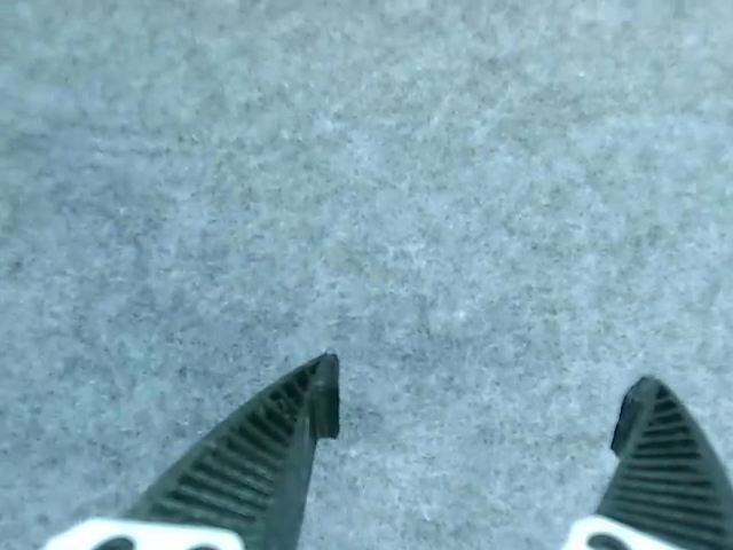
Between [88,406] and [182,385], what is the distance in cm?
2.9

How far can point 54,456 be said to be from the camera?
0.152 m

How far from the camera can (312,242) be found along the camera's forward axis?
15.7 cm

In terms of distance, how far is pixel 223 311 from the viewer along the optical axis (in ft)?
0.510

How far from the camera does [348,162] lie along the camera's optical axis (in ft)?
0.527

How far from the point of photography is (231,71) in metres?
0.167

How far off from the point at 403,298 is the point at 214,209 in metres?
0.065

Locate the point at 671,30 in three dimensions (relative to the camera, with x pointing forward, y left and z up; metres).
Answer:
(0.163, -0.092, 0.077)

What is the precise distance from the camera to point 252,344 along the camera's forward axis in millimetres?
154

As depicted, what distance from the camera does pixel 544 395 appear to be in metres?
0.149

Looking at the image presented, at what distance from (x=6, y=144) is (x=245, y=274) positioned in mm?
91

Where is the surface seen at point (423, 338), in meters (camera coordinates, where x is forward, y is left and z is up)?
(0.152, -0.013, -0.018)

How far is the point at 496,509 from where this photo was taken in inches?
5.74

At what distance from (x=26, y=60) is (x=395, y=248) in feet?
0.454

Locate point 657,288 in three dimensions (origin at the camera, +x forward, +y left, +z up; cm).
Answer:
(15.2, -8.1, -0.4)

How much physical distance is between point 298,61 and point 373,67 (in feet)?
0.080

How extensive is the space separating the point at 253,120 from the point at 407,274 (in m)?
0.069

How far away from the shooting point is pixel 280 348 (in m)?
0.153
